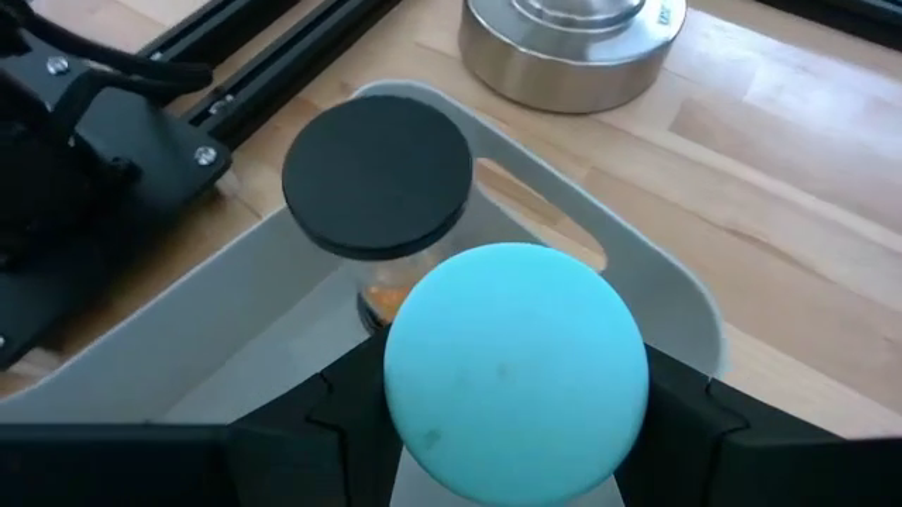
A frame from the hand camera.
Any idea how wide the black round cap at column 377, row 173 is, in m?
Around 0.046 meters across.

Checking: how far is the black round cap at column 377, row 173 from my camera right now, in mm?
The black round cap at column 377, row 173 sits about 112 millimeters away.

